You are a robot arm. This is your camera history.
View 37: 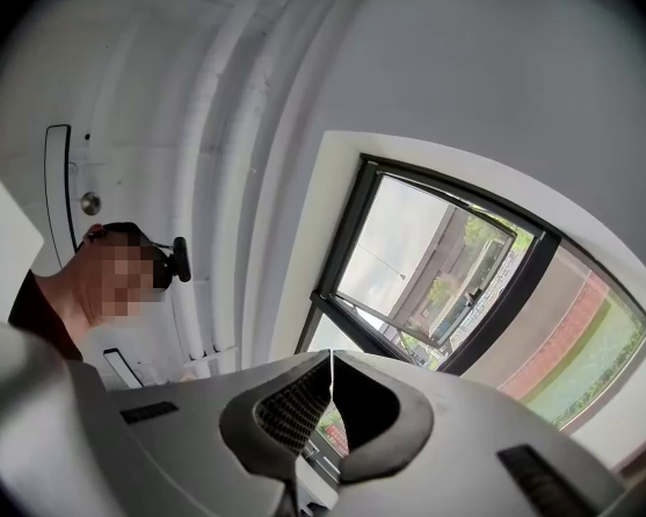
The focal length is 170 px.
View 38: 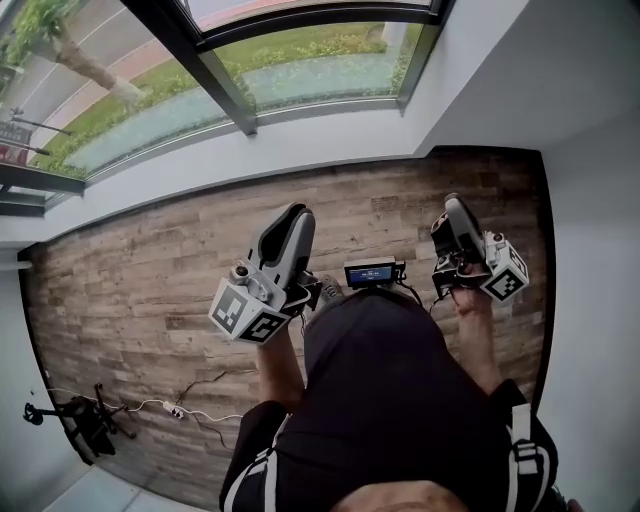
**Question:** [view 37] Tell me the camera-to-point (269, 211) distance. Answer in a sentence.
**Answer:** The camera sees point (269, 211) at a depth of 89.7 centimeters.

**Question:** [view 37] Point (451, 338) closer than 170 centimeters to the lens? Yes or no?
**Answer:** Yes

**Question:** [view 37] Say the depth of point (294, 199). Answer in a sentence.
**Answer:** Point (294, 199) lies at roughly 80.3 centimeters from the camera.

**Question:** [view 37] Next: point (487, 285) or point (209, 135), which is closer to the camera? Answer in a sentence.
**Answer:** Depth-wise, of point (487, 285) and point (209, 135), the nearer is point (209, 135).

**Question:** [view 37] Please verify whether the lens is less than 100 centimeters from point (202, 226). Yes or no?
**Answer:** Yes

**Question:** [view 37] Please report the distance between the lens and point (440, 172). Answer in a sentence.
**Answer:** Point (440, 172) lies at roughly 55.3 centimeters from the camera.

